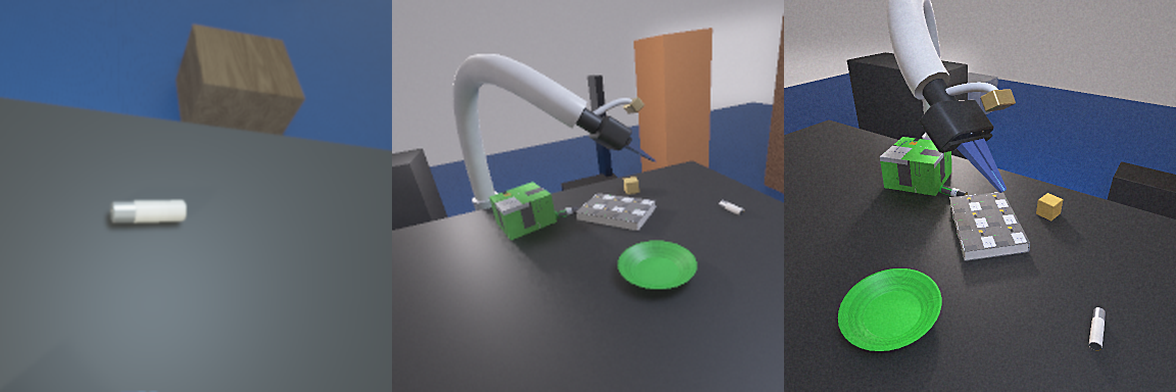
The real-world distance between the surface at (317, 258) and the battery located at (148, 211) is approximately one hundred sixty-eight millimetres.
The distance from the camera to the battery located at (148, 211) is three hundred forty-six millimetres.
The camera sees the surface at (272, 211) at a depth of four hundred fifteen millimetres.
